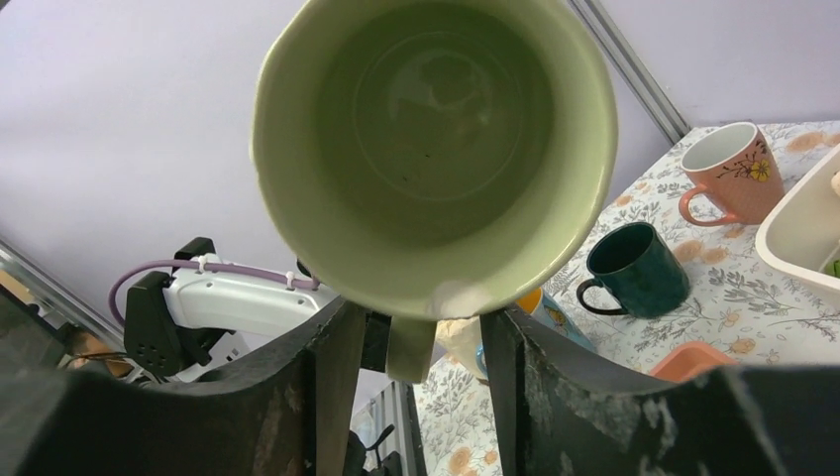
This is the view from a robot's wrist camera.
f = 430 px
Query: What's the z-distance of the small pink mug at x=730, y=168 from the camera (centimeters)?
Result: Close to 45.8 centimeters.
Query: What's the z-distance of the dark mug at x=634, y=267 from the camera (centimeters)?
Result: Close to 47.6 centimeters.
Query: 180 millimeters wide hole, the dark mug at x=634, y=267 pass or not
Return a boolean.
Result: True
